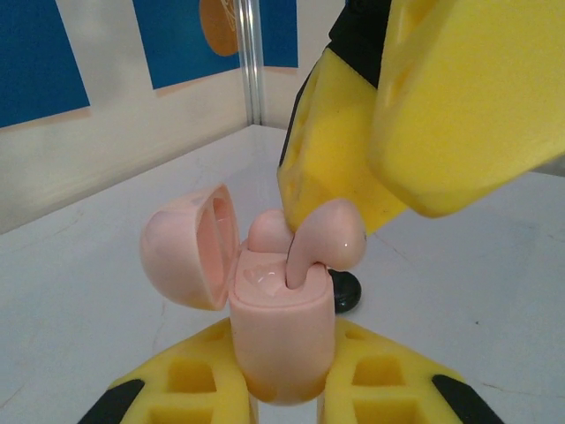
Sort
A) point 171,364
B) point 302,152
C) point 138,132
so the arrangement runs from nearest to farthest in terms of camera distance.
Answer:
point 171,364 → point 302,152 → point 138,132

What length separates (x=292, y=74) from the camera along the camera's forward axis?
79.2cm

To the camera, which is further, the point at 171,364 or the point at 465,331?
the point at 465,331

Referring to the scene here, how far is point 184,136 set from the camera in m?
0.726

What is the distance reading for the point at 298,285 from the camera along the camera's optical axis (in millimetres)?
67

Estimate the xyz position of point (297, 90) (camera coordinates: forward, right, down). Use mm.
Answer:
(804, 33, -280)

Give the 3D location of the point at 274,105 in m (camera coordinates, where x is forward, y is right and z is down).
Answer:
(0.856, -0.022, -0.261)

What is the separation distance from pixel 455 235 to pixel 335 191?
0.382 metres

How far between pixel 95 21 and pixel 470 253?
24.76 inches

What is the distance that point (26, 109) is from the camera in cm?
49.0

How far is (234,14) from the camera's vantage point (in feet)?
2.510

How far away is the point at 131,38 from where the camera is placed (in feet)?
1.933

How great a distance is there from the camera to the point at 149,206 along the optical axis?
0.522m

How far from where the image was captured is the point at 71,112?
0.540 m

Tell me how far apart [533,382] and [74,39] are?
68.6cm

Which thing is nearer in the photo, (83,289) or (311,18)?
(83,289)

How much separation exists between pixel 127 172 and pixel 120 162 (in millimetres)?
23

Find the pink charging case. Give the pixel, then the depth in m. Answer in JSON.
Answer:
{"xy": [281, 322], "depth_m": 0.058}
